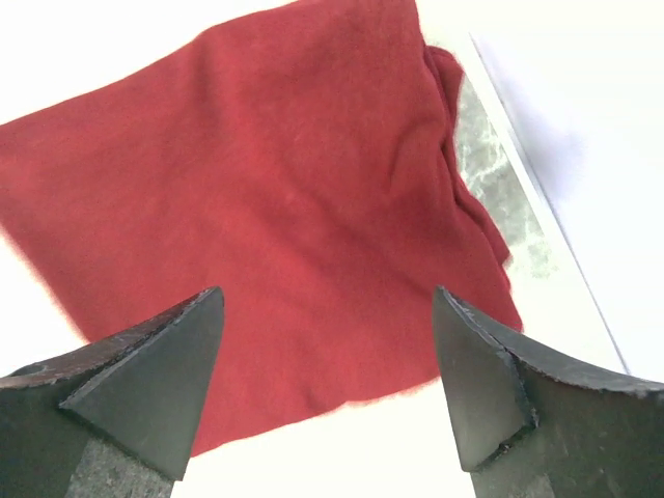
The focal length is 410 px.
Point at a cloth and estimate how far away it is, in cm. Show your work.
Location: (273, 165)
Opposite edges: (50, 288), (455, 162)
Apparent span = √((455 − 50)² + (288 − 162)²) = 424 px
Physical span ≈ 24.7 cm
Distance = focal length × physical span / apparent span = 410 × 24.7 / 424 = 23.9 cm
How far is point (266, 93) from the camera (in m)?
0.236
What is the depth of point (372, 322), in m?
0.245
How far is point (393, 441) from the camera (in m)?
0.353
